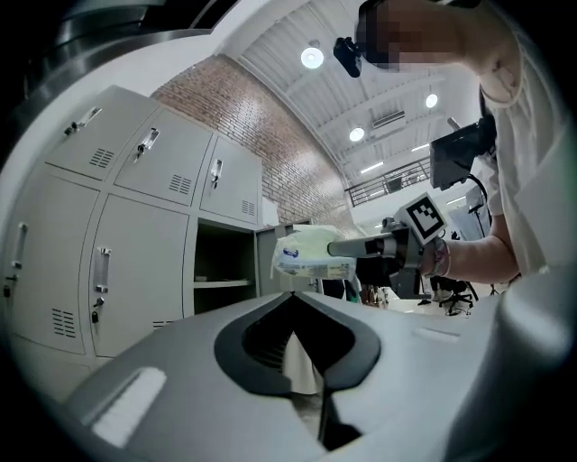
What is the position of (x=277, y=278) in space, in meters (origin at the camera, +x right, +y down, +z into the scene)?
(-0.044, 0.187, 0.500)

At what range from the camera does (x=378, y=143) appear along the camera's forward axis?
13.403 feet

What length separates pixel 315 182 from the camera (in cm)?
261.1

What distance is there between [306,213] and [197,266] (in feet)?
5.14

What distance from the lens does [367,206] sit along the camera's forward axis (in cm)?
409.2

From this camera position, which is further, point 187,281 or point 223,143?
point 223,143

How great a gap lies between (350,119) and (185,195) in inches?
205.28

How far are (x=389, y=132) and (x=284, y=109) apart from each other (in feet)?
12.98

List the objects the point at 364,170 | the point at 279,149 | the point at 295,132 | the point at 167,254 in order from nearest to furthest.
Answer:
the point at 167,254, the point at 279,149, the point at 295,132, the point at 364,170

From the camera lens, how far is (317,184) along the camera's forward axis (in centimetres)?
270.3

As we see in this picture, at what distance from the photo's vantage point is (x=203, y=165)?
1.518 ft

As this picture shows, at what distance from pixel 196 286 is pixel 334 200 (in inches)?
136.12

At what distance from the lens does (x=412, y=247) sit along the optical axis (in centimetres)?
15.2

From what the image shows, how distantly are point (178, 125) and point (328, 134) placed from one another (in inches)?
195.83

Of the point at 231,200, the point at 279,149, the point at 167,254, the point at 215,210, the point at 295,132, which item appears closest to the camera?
the point at 167,254

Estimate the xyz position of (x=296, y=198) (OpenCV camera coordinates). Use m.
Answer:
(0.099, -0.413, 1.816)

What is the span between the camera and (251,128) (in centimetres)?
146.9

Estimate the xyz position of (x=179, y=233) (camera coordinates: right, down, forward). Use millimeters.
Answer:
(-331, 12, 349)

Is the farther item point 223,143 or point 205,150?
point 223,143

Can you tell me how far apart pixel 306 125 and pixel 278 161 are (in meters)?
3.07

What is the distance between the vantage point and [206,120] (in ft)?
3.12

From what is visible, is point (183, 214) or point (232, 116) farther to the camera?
point (232, 116)

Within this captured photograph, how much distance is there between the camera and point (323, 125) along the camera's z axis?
3754 millimetres
